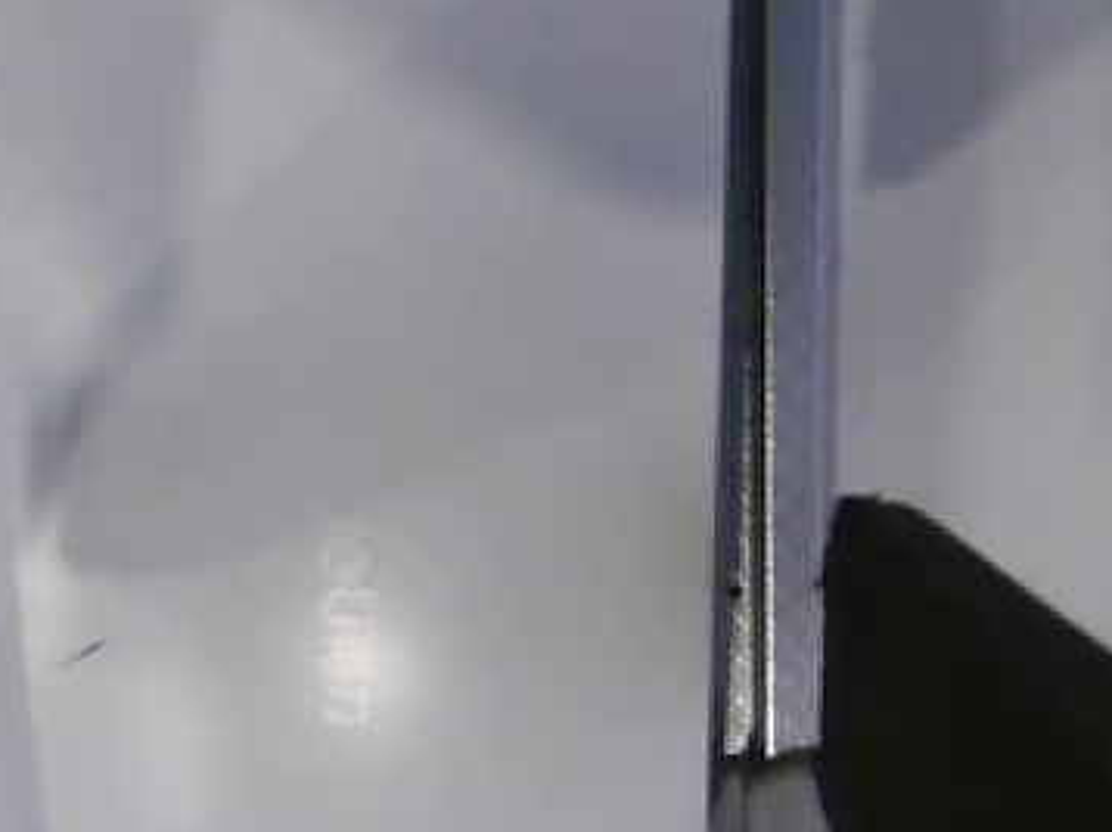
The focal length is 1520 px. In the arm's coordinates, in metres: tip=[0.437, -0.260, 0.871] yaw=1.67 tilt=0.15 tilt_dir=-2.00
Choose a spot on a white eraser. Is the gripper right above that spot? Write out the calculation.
White eraser: pixel (380, 436)
Spot straight below the gripper: (412, 399)
Offset right in the picture ≈ -0.003 m
Offset up in the picture ≈ -0.004 m
Picture right, in the arm's axes = (cos(yaw), sin(yaw)) = (cos(1.67), sin(1.67)) = (-0.099, 0.995)
Picture up, in the arm's axes = (-sin(yaw), cos(yaw)) = (-0.995, -0.099)
Move = offset right × picture right + offset up × picture up = -0.003 × (-0.099, 0.995) + (-0.004) × (-0.995, -0.099) = (0.004, -0.003) m
Target = tip + move = (0.437, -0.260) + (0.004, -0.003) = (0.441, -0.263) m
Distance to move = √(0.004² + (-0.003)²) = 0.005 m
Lined up (within 0.02 m)? 0.005 < 0.02, so yes
